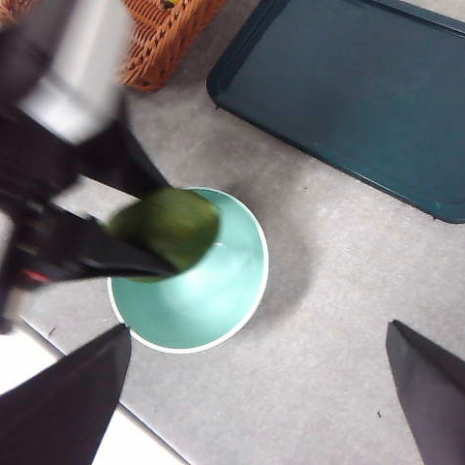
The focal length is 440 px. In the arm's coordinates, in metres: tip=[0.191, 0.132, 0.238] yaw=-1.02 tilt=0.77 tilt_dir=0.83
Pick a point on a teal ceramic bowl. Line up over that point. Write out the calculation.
Teal ceramic bowl: pixel (187, 312)
Going straight down, the gripper lands at: (332, 375)
Error right in the image ~ -0.110 m
Error up in the image ~ 0.046 m
Image right, in the arm's axes = (cos(yaw), sin(yaw)) = (cos(-1.02), sin(-1.02)) = (0.523, -0.852)
Image up, in the arm's axes = (-sin(yaw), cos(yaw)) = (0.852, 0.523)
Move = error right * image right + error up * image up = -0.110 * (0.523, -0.852) + 0.046 * (0.852, 0.523) = (-0.018, 0.118) m
New position = tip + move = (0.191, 0.132) + (-0.018, 0.118) = (0.173, 0.250) m
Length of the move = sqrt((-0.018)**2 + 0.118**2) = 0.119 m
Lined up to begin with (within 0.02 m)? 0.119 >= 0.02, so no
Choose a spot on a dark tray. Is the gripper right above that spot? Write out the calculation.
Dark tray: pixel (421, 102)
Going straight down, the gripper lands at: (332, 375)
Error right in the image ~ 0.084 m
Error up in the image ~ 0.215 m
Image right, in the arm's axes = (cos(yaw), sin(yaw)) = (cos(-1.02), sin(-1.02)) = (0.523, -0.852)
Image up, in the arm's axes = (-sin(yaw), cos(yaw)) = (0.852, 0.523)
Move = error right * image right + error up * image up = 0.084 * (0.523, -0.852) + 0.215 * (0.852, 0.523) = (0.227, 0.041) m
New position = tip + move = (0.191, 0.132) + (0.227, 0.041) = (0.418, 0.173) m
Length of the move = sqrt(0.227**2 + 0.041**2) = 0.231 m
Lined up (within 0.02 m)? 0.231 >= 0.02, so no
